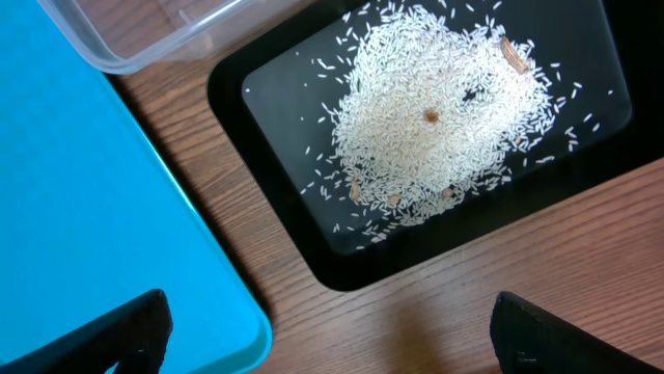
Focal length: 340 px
Input: The shallow tray located at (261, 99) — left of the gripper or not? Return a boolean.
Output: true
Input: tcp to the shallow tray located at (261, 99) along the approach axis, how far
(Unit: centimeters)
Output: about 18.9 cm
Input: Which vertical way does the arm shift, in its camera's picture, to aim straight at the shallow tray located at (261, 99)?
Output: up
